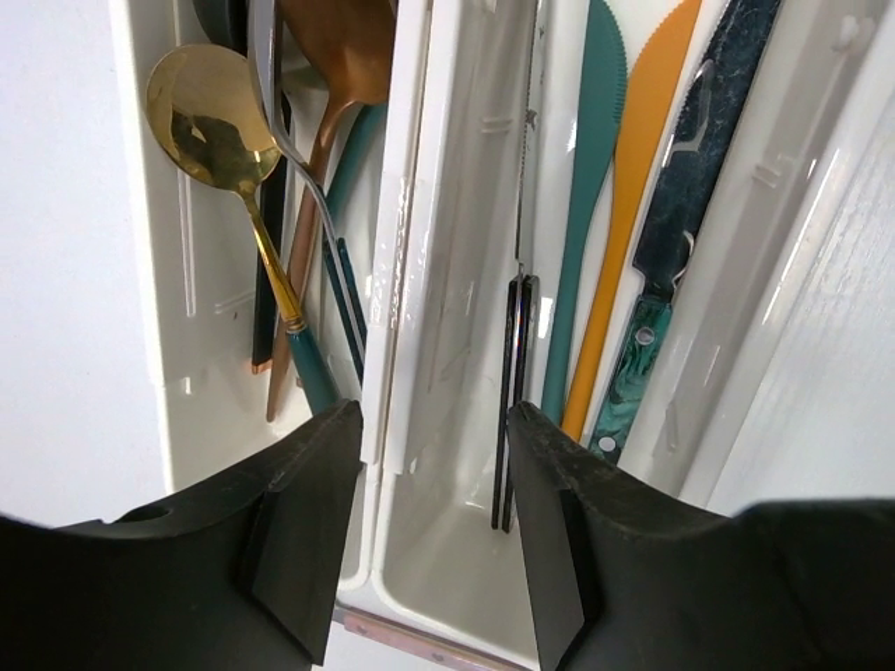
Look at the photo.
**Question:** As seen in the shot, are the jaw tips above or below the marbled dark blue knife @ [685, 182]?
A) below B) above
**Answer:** A

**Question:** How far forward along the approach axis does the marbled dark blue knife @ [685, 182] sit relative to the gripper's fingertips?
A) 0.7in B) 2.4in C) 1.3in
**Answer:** B

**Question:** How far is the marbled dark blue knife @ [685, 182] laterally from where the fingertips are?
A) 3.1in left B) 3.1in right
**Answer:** B

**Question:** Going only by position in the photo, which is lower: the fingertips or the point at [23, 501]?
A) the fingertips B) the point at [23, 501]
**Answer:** B

